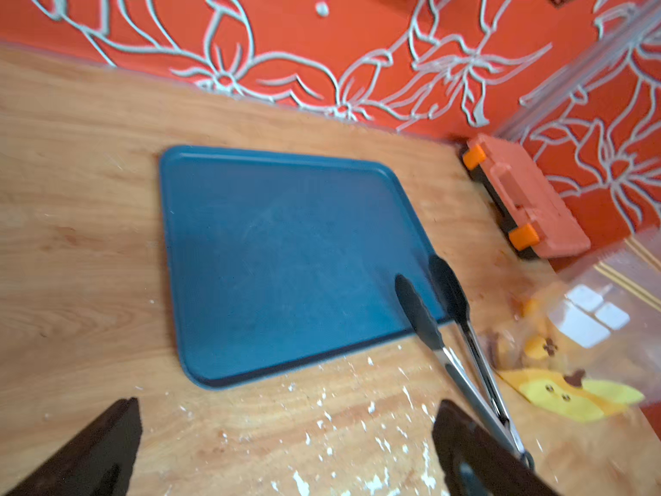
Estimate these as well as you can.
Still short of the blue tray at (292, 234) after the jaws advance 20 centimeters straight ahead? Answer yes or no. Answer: Yes
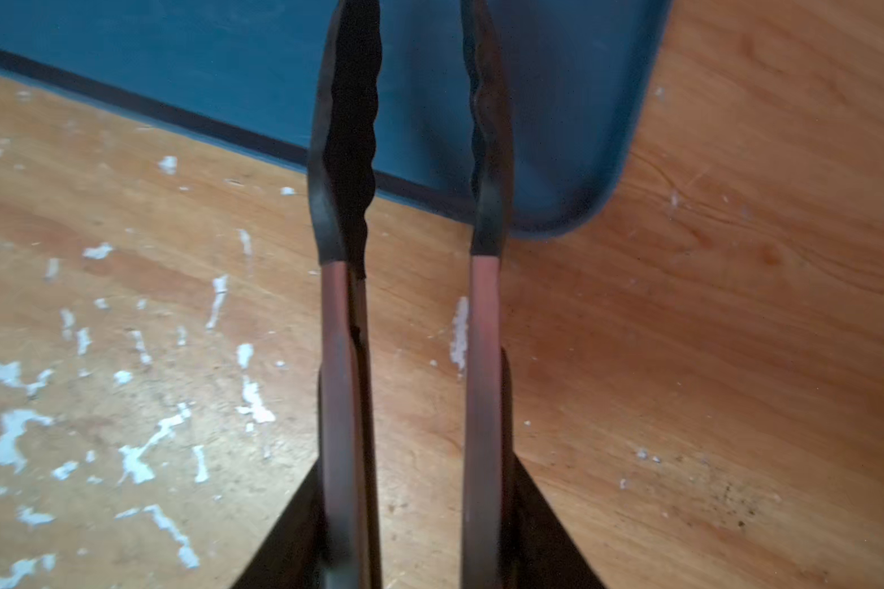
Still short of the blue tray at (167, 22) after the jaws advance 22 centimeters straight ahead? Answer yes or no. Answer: No
